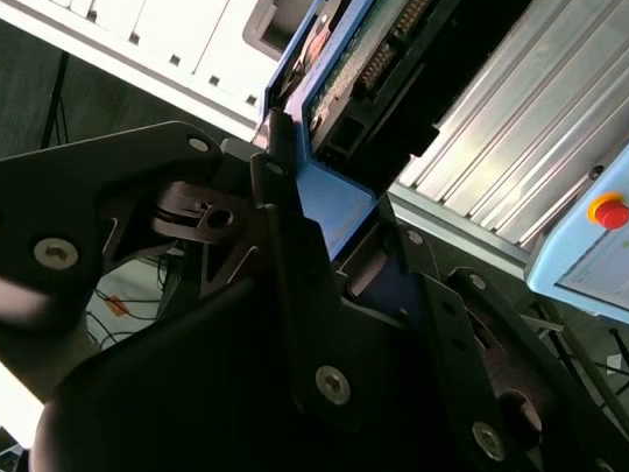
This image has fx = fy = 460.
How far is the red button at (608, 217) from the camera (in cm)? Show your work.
Actual span ≈ 2.8 cm
Edge pixels: (601, 225), (623, 204)
Span in pixels = sqrt((623 - 601)^2 + (225 - 204)^2) = 30 px
Depth = focal length * actual span / span in pixels = 460 * 2.8 / 30 = 42.9 cm
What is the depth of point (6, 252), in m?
0.065
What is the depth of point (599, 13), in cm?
40.8
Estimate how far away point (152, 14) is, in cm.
40.5
